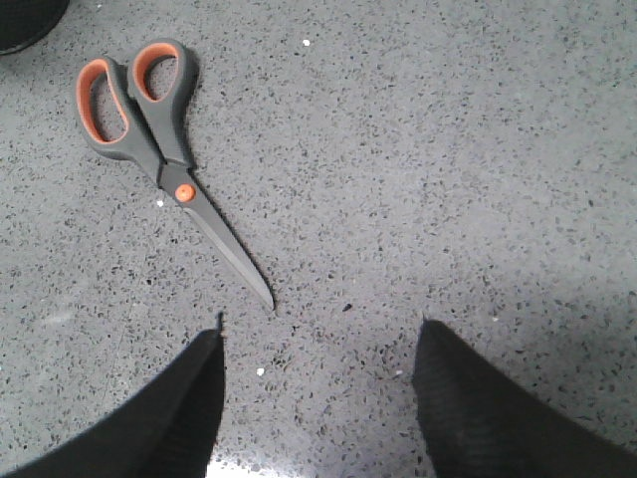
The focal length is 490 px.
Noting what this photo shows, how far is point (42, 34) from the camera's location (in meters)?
0.344

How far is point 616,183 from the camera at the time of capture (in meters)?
0.222

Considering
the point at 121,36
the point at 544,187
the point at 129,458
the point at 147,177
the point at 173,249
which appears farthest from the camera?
the point at 121,36

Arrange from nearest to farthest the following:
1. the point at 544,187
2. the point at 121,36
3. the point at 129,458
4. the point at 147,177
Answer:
the point at 129,458, the point at 544,187, the point at 147,177, the point at 121,36

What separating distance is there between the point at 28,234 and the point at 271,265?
5.89 inches

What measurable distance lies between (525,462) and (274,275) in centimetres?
18.6

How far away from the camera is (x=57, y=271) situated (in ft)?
0.884

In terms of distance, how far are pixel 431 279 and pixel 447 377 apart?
0.135 m

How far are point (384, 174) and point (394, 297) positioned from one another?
0.064 m

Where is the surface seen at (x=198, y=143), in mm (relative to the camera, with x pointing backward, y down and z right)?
(-282, -49, -71)

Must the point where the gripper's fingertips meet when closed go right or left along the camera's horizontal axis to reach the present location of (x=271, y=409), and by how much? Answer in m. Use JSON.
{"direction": "left", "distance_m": 0.023}

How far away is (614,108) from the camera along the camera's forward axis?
236mm

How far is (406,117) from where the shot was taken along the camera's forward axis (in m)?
0.259

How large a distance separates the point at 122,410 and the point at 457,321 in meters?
0.164

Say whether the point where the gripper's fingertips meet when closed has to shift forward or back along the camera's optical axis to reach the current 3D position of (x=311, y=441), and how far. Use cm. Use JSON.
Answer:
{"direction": "forward", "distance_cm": 9.2}

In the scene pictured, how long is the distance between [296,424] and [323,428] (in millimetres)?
13

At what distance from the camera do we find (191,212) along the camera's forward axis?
0.258m

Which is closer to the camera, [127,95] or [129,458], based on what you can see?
[129,458]

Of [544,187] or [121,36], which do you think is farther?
[121,36]

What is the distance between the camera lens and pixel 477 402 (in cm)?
7.9

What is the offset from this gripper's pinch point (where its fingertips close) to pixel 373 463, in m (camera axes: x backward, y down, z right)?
(-0.084, 0.064, 0.021)

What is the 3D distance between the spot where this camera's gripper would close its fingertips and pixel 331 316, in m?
0.111

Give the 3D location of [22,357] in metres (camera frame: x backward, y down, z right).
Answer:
(-0.254, 0.066, -0.155)

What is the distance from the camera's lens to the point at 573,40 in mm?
254

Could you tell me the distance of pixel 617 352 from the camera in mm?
198

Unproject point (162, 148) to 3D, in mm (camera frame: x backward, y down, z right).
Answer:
(-273, -45, -89)

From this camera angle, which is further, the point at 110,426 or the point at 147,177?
the point at 147,177
